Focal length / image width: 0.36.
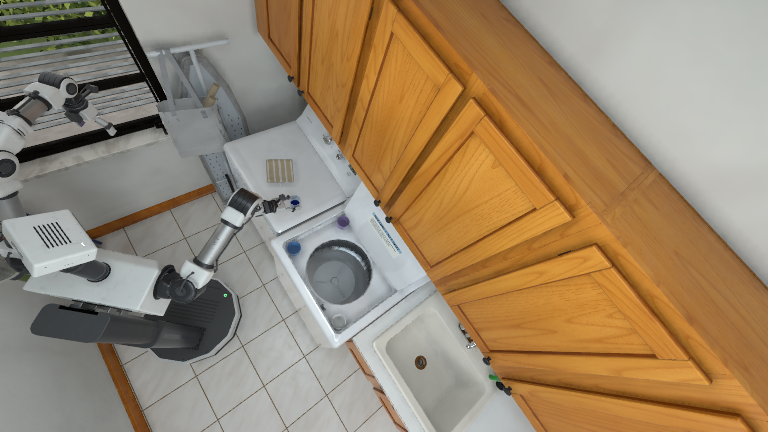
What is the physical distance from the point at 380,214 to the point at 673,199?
1071mm

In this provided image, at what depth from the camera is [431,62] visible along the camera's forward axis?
730 mm

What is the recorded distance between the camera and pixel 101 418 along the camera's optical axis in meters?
1.552

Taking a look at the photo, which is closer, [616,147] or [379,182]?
[616,147]

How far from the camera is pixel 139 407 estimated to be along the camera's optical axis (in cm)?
186.7

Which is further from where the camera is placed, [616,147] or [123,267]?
[123,267]

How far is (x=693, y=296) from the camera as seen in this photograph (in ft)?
1.937

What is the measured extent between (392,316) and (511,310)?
0.831 m

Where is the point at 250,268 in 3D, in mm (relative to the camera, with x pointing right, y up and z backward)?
(-1088, -428, -2375)

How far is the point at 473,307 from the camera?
109.9 centimetres

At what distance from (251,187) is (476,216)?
133.6 cm

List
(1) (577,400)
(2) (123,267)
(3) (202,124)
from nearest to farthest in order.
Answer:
(1) (577,400), (2) (123,267), (3) (202,124)

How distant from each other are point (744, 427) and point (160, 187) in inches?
113.09

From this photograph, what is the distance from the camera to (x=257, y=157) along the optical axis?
5.808 feet

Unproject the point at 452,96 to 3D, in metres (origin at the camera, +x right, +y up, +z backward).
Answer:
(0.171, 0.298, -0.726)

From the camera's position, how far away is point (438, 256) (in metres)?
1.132

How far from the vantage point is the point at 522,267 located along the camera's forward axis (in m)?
0.817

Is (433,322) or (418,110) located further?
(433,322)

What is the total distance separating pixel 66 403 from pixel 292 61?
194.9 cm

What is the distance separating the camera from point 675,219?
0.673 meters

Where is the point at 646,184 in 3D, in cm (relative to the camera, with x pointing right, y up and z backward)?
(62.3, 7.5, -69.2)

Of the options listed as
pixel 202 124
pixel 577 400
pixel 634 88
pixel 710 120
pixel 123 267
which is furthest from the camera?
pixel 202 124

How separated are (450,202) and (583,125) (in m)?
0.394
